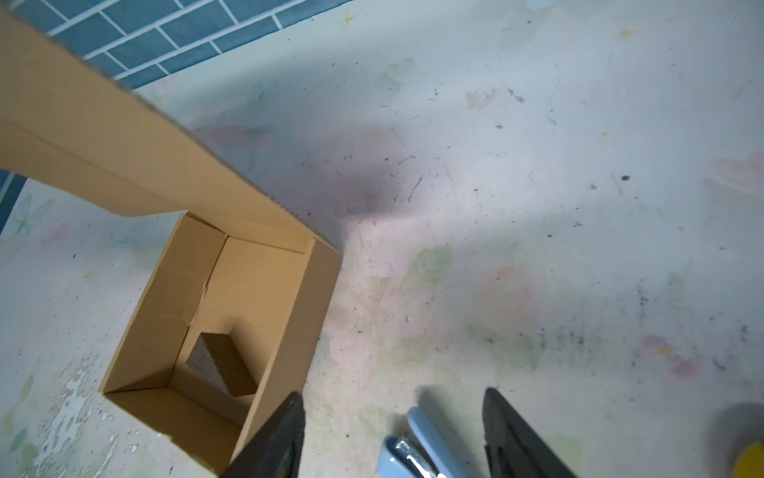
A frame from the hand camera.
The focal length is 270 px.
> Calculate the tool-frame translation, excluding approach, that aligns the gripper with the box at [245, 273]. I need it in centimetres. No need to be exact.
The alignment correction needed for the box at [245, 273] in the gripper frame is 15 cm to the left and 6 cm down.
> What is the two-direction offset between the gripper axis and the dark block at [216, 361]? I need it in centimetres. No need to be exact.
Move 14 cm to the left and 9 cm down.
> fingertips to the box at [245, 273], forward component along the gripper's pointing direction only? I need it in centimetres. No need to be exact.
18 cm in the pointing direction.
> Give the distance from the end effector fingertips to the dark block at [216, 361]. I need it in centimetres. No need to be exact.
About 20 cm.
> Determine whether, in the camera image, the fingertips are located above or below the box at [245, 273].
In the camera image, the fingertips are below the box at [245, 273].
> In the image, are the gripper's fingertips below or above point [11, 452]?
In the image, the gripper's fingertips are above point [11, 452].
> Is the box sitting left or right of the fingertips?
I'd say left.
